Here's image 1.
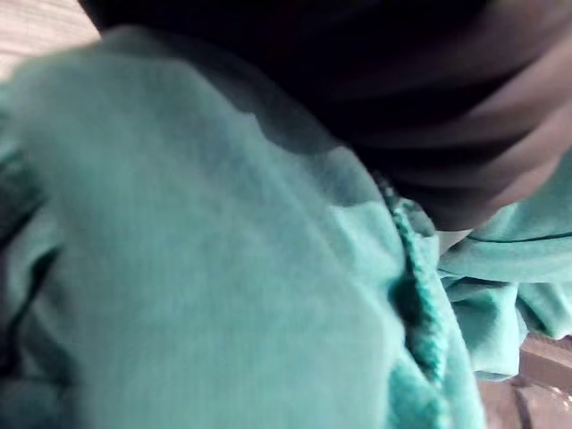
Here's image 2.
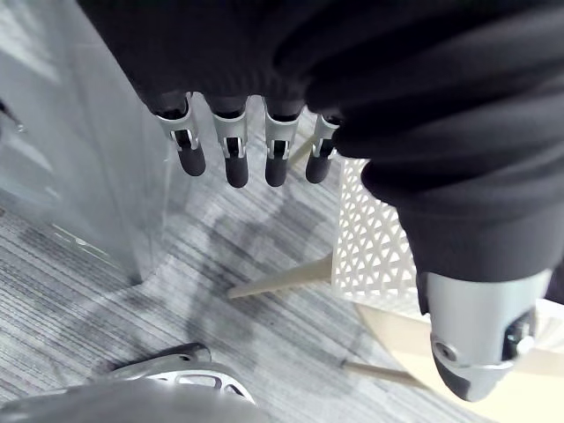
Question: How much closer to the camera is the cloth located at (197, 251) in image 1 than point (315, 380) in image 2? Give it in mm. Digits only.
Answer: 610

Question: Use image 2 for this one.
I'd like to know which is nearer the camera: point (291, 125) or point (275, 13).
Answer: point (275, 13)

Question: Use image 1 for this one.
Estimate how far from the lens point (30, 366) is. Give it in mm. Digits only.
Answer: 42

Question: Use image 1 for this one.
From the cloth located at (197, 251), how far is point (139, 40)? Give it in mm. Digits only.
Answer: 42

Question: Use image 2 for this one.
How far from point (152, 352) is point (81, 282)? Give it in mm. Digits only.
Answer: 206

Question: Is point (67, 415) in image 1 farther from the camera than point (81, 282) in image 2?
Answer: nope

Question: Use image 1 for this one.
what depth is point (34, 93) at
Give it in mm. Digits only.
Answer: 46

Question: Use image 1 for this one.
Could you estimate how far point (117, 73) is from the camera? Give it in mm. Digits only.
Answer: 50

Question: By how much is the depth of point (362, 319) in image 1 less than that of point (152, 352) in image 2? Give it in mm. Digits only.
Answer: 516

